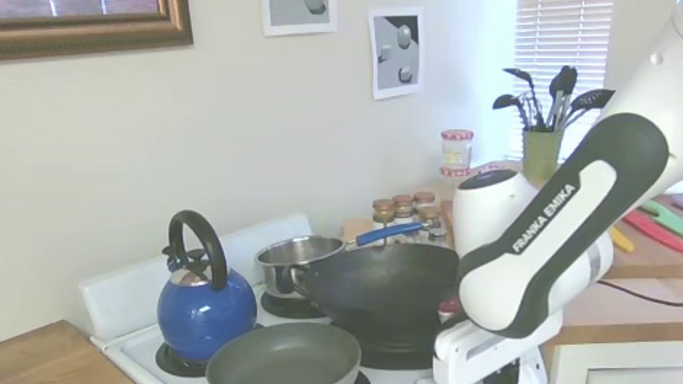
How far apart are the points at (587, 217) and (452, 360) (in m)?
0.282
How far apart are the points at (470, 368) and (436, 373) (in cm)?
4.1
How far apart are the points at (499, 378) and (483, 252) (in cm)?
27.2
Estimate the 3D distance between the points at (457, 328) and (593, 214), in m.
0.274
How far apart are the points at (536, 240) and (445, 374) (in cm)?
25.7
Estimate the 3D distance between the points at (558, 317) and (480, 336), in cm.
13.6
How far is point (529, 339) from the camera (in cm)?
74.9
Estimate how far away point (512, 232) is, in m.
0.520
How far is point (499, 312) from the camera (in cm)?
54.7
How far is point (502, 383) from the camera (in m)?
0.760
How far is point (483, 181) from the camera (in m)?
0.640
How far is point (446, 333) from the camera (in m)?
0.696
